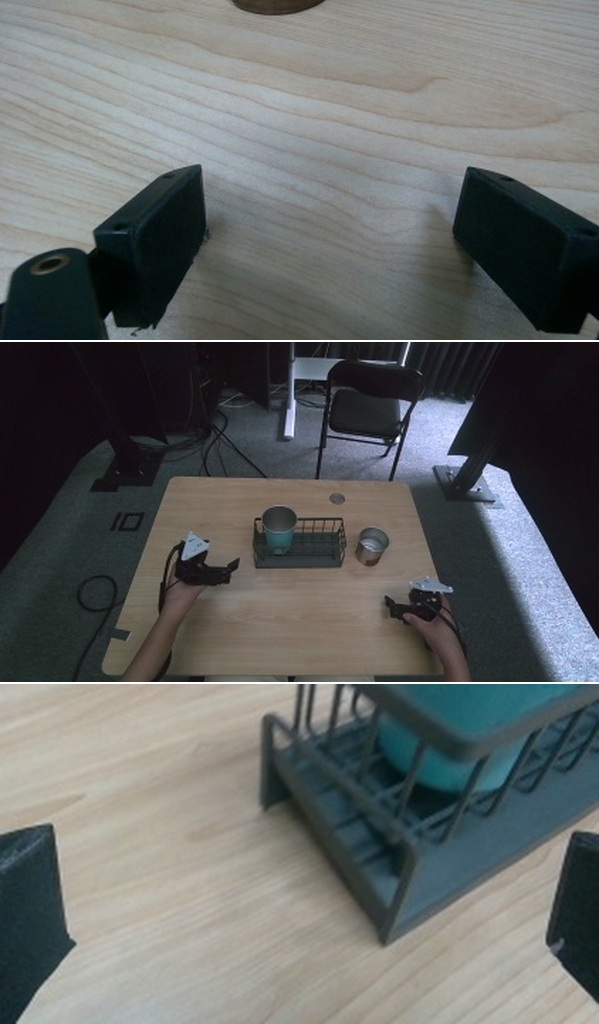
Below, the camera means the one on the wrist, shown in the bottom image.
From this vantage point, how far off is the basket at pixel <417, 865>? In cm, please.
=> It's roughly 17.2 cm from the lens.
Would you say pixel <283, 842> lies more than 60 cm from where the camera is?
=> no
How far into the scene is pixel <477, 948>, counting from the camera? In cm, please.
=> 21.6 cm.
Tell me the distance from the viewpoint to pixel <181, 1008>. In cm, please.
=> Roughly 18.4 cm from the viewpoint.
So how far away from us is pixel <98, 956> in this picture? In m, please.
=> 0.192 m, roughly.
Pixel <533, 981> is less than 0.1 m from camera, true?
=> no
